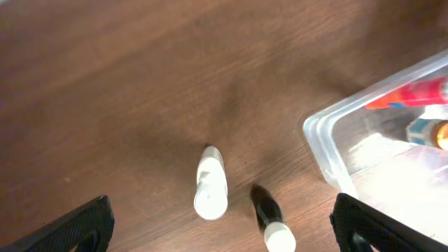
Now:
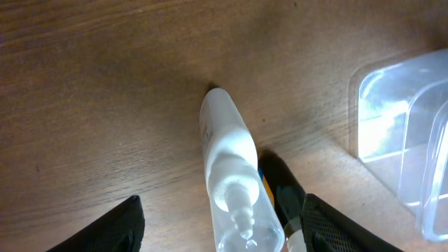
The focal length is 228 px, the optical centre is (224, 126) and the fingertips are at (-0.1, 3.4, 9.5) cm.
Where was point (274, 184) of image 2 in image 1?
[256, 205]
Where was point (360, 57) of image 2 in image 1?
[297, 111]
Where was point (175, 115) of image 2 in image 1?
[187, 168]
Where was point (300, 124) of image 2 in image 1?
[272, 162]
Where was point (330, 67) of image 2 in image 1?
[279, 121]
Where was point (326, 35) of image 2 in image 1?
[269, 103]
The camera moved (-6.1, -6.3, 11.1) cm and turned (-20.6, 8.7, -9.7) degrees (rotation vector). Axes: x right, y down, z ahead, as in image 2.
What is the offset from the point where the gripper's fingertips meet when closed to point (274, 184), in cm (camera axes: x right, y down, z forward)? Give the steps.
In image 1: (256, 205)
Lens distortion: small
Corrected for the turn = (256, 205) rotated by (20.6, -8.7, 9.7) degrees = (214, 121)
Shift in y = 121 - 184 = -63 px
Pixels from centre = 121 - 126 = -5 px
Depth = (focal length * move down - pixels from centre * move ahead) / shift = (228 * (-6.3) - (-5) * 11.1) / (-63) = (-1436.4 - (-55.5)) / (-63) = -1380.9 / (-63) = 21.9 cm
Right of the camera = (x - centre x) * depth / focal length = (274 - 224) * 21.9 / 228 = 4.8 cm
Down from the camera = (y - centre y) * depth / focal length = (184 - 126) * 21.9 / 228 = 5.6 cm
From the fingertips = (right, down, depth) - fingertips = (4.8, 5.6, 21.9) - (-0.1, 3.4, 9.5) = (4.9, 2.2, 12.4) cm
Would closing now pinch that exact spot? no
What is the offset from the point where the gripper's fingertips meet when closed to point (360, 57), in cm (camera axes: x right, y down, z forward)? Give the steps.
In image 1: (297, 111)
Lens distortion: small
Corrected for the turn = (297, 111) rotated by (20.6, -8.7, 9.7) degrees = (273, 36)
Shift in x = 273 - 360 = -87 px
Pixels from centre = 273 - 224 = 49 px
Depth = (focal length * move right - pixels from centre * move ahead) / shift = (228 * (-6.1) - 49 * 11.1) / (-87) = (-1390.8 - 543.9) / (-87) = -1934.7 / (-87) = 22.2 cm
Right of the camera: about 13.4 cm
Down from the camera: about -6.8 cm
From the fingertips = (right, down, depth) - fingertips = (13.4, -6.8, 22.2) - (-0.1, 3.4, 9.5) = (13.5, -10.2, 12.7) cm
Would closing now pinch that exact spot? no
